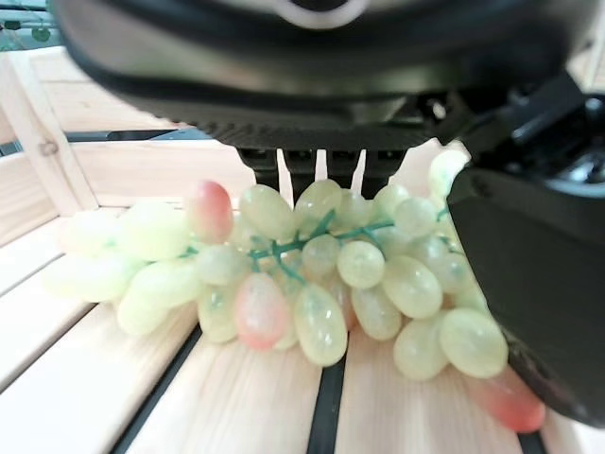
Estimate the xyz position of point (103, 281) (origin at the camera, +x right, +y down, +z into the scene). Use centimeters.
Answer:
(-9.6, 2.0, 12.8)

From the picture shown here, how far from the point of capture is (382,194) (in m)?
0.124

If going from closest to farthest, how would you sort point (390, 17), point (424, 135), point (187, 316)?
point (390, 17), point (424, 135), point (187, 316)

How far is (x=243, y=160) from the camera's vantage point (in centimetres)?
11.4

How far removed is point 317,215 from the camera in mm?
118

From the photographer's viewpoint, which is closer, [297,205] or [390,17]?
[390,17]

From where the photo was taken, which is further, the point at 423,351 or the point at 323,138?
the point at 423,351

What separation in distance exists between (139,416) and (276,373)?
0.183 ft

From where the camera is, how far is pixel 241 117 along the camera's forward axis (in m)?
0.062

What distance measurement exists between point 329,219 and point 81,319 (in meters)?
0.137

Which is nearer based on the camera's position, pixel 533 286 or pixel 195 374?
pixel 533 286

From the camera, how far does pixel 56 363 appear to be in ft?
0.435

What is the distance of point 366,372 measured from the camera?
0.111 m

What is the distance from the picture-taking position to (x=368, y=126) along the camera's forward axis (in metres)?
0.066

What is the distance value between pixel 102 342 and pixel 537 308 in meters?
0.167

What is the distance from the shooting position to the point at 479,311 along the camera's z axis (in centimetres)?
10.1

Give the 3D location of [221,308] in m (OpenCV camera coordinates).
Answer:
(-0.041, 0.031, 0.122)

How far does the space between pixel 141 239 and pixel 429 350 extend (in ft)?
0.411

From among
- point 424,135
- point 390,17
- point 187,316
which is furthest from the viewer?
point 187,316

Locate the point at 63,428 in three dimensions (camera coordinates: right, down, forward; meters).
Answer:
(-0.099, 0.075, 0.109)

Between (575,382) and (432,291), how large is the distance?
4.4 centimetres

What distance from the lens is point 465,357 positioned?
0.095 meters

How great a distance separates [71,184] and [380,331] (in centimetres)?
33.1
